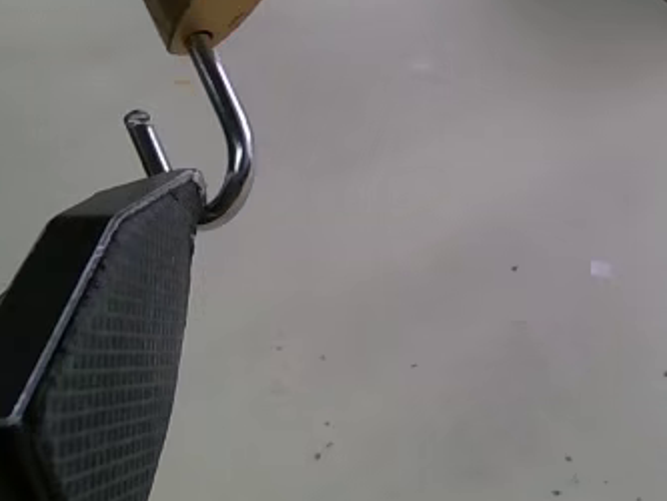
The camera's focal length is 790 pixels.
Figure out whether the spot at x=165, y=343 or the spot at x=323, y=439 is nearer the camera.
The spot at x=165, y=343, it seems.
Compute the depth of the spot at x=171, y=193 in camera coordinates.
It's about 9.1 cm away.
I need to know if the spot at x=119, y=277 is closer than 6 cm to the camera.
no
What's the spatial distance between the spot at x=323, y=439 and the spot at x=165, y=343?
roughly 12.1 cm
Depth reading at the spot at x=405, y=97?
Somewhere near 26.2 cm.
If I'm looking through this camera, how far away is the spot at x=71, y=413?
About 6.6 cm from the camera.
The spot at x=405, y=97 and the spot at x=119, y=277: distance?
19.9 cm or so.
